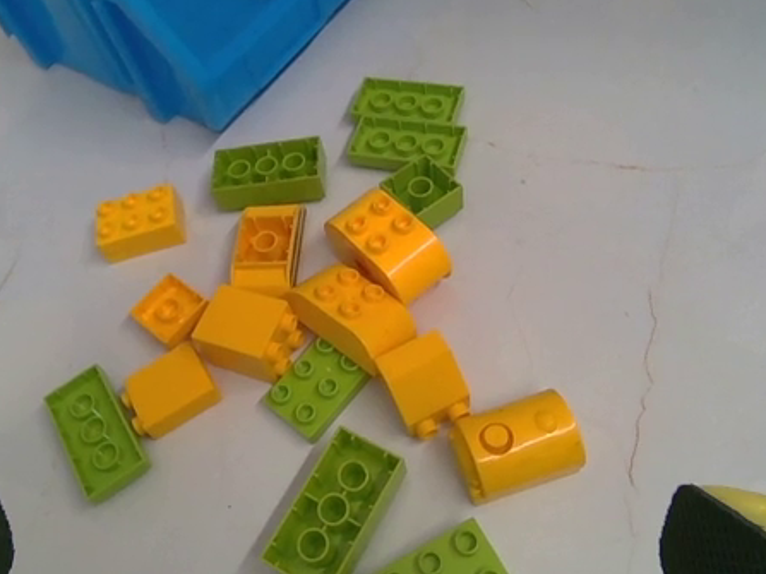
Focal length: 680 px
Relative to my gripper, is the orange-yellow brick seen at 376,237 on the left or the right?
Right.
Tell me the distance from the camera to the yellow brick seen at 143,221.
Roughly 0.385 metres.
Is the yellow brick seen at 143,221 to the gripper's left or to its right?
Left.
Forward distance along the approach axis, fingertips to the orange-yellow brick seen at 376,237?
Roughly 0.226 metres.
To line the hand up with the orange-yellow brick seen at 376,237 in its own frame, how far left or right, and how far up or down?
0.023 metres to the right, then 0.052 metres down.
